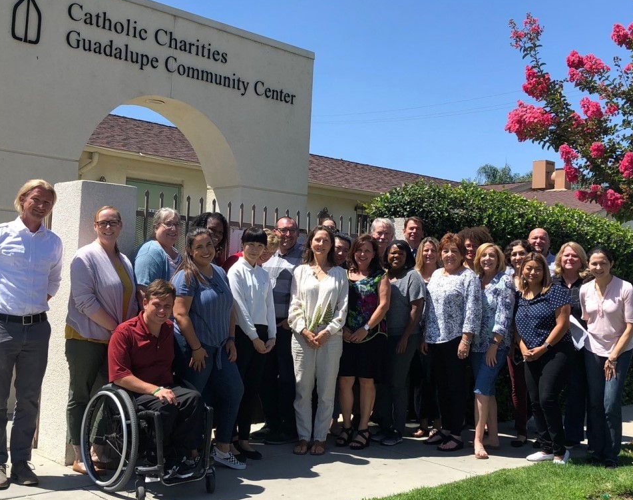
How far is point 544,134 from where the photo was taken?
5232mm

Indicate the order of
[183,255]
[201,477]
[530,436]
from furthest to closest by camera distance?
[530,436] → [183,255] → [201,477]

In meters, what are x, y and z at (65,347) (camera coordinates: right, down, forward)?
(-1.99, 0.77, 5.61)

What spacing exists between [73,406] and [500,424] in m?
5.03

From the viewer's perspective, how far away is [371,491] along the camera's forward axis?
5381 millimetres

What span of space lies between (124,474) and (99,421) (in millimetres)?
566

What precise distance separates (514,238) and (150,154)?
8.13m

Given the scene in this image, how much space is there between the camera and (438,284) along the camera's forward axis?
6.83m

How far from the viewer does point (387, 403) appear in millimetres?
6987

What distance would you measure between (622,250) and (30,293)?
7.66 metres

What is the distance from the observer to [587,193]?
522cm

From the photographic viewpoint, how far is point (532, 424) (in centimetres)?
811

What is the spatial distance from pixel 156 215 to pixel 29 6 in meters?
3.63

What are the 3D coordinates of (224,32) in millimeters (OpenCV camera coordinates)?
(-1256, -2970, 9683)

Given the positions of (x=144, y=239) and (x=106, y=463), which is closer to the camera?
(x=106, y=463)

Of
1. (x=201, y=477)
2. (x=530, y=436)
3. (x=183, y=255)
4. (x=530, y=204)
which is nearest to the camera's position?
(x=201, y=477)

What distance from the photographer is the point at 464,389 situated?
6814 millimetres

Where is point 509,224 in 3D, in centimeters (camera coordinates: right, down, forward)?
(239, -31, 867)

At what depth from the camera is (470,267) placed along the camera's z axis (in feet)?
24.0

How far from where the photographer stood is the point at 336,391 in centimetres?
734

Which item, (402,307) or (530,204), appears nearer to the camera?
(402,307)

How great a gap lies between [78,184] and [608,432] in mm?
5023

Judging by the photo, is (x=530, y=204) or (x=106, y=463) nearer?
(x=106, y=463)
